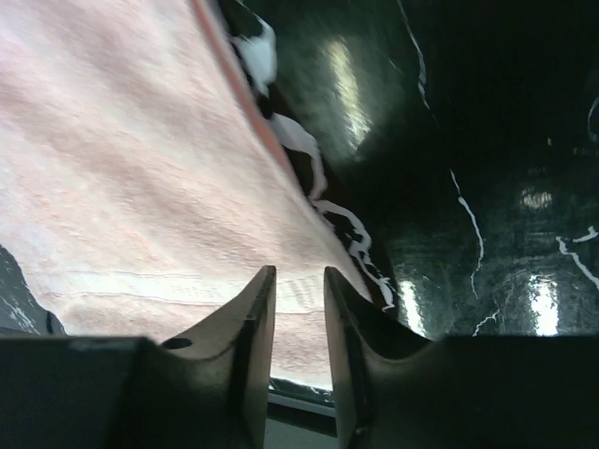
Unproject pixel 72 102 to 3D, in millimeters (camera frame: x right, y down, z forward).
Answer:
(-111, -60, 174)

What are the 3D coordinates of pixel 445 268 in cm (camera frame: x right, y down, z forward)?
(5.4, 1.5, 14.0)

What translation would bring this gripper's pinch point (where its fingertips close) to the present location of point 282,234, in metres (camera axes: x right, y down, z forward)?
(-0.008, -0.017, 0.017)

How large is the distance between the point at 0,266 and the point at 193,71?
372mm

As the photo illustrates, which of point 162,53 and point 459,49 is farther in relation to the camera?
point 162,53

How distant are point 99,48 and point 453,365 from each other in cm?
17.4

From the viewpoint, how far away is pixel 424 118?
0.369ft

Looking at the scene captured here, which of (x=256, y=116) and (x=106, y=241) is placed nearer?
(x=256, y=116)

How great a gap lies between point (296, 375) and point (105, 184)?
160mm

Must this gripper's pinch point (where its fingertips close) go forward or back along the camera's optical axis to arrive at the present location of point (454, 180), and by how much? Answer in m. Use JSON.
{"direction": "back", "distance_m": 0.030}

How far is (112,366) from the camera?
3.3 cm

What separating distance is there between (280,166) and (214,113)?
0.108 ft

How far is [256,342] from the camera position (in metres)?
0.09

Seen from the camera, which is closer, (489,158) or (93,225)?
(489,158)

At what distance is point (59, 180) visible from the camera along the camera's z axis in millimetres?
216

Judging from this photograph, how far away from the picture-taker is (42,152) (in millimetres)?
208

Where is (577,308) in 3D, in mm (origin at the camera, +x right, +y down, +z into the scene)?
(95, 27, 125)

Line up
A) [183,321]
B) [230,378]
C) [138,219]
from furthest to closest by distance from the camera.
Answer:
[183,321] > [138,219] > [230,378]

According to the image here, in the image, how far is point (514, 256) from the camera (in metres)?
0.12

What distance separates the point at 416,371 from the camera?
1.63 inches

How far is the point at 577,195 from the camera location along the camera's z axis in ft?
0.35

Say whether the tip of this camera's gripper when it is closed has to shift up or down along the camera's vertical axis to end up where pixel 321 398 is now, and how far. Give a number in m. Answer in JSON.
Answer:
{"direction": "down", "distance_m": 0.091}

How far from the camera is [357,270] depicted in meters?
0.16

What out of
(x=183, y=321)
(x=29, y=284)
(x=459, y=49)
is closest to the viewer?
(x=459, y=49)

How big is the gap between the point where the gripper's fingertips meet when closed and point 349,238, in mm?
26

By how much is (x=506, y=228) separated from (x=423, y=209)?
27mm

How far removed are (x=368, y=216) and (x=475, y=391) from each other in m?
0.11
